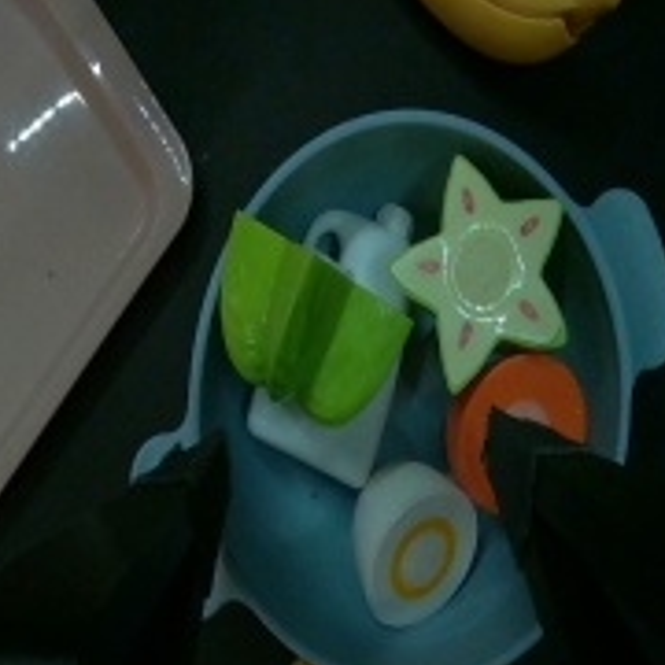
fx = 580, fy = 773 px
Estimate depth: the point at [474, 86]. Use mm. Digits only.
234
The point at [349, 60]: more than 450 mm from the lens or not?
No
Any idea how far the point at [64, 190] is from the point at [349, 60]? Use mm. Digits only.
115
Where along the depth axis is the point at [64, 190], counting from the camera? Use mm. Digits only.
218
